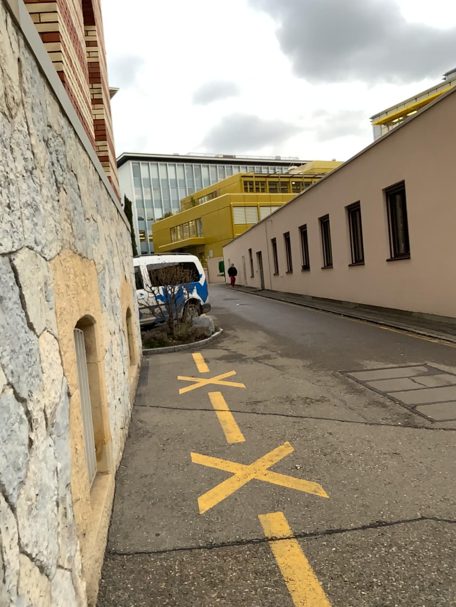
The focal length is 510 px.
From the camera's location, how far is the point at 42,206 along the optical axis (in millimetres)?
1945

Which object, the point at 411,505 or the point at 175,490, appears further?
the point at 175,490

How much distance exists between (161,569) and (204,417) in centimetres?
244

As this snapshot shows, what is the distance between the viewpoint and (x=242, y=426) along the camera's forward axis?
4.49 meters

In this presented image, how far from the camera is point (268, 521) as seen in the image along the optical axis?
2.77 m

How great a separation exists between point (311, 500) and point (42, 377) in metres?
1.94

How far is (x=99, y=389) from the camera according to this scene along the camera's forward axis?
330 centimetres

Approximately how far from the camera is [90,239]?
3.50 metres

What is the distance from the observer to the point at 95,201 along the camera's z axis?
3.85 meters

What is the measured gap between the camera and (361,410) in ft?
15.6

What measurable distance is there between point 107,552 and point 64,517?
3.04ft

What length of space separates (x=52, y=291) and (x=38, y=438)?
1.89 ft

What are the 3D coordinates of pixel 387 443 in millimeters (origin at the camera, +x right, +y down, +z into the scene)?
(1235, 1131, 3910)

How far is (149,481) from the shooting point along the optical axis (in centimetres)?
344

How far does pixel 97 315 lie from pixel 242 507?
1526 millimetres

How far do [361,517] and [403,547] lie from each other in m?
0.34

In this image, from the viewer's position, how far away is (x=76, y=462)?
2256mm

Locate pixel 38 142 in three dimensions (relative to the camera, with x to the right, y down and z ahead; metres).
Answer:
(-0.72, -0.59, 1.94)

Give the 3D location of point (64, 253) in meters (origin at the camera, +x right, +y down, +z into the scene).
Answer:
(-0.75, -0.20, 2.35)
